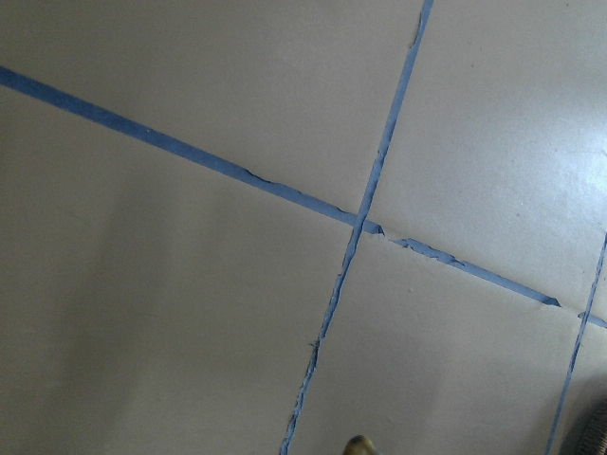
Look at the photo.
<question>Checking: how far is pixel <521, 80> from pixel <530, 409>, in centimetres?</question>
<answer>39 cm</answer>
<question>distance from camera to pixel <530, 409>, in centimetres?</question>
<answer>53 cm</answer>
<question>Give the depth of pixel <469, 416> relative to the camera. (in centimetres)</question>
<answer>48 cm</answer>
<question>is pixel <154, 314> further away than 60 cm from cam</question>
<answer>no</answer>
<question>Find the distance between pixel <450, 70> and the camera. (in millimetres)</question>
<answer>414 mm</answer>
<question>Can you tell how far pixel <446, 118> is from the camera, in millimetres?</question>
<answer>417 mm</answer>
